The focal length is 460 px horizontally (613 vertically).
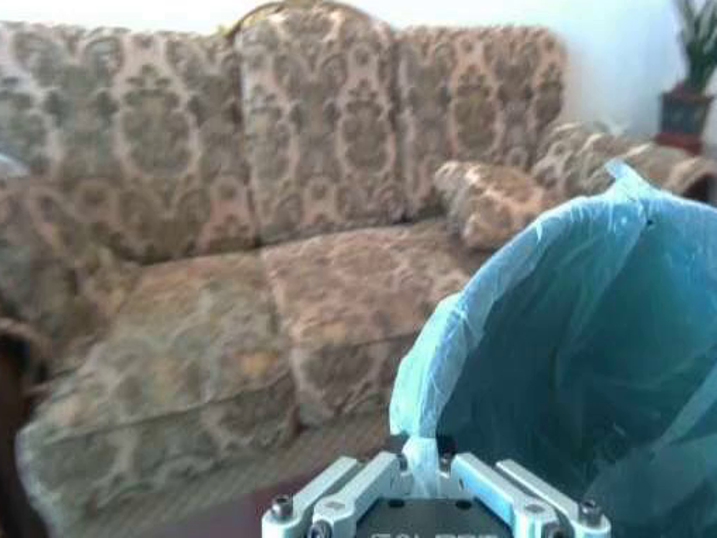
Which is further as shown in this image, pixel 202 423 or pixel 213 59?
pixel 213 59

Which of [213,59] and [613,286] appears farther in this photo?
[213,59]

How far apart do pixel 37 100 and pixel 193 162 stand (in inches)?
15.98

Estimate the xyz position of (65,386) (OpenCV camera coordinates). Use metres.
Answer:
(-0.610, 0.186, 0.998)

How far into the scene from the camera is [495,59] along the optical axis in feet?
5.761

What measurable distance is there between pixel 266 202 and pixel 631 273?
1.412 meters

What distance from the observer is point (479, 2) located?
6.555ft

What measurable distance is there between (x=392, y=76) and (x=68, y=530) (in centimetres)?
136.9

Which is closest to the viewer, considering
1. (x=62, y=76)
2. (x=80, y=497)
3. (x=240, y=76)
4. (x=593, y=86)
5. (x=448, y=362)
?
(x=448, y=362)

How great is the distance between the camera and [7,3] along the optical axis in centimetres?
152.6

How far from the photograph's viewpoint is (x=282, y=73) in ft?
5.072

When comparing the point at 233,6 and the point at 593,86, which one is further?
the point at 593,86

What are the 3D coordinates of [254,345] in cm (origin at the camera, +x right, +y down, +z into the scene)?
(-24.3, 13.6, 109.7)

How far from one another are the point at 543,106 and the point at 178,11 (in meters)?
1.398

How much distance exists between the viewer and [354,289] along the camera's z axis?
1.243 metres

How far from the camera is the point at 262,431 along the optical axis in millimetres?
1055

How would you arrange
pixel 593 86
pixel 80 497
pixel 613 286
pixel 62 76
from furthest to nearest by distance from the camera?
pixel 593 86 > pixel 62 76 > pixel 80 497 > pixel 613 286

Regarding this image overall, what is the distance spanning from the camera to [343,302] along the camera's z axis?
1190mm

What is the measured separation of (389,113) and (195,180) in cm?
68.6

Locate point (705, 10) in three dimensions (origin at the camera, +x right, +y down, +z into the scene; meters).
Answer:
(1.740, -0.975, 2.191)

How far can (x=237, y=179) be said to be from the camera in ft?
5.054

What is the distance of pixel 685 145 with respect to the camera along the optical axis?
2.206m

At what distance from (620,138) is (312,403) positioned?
1325 mm
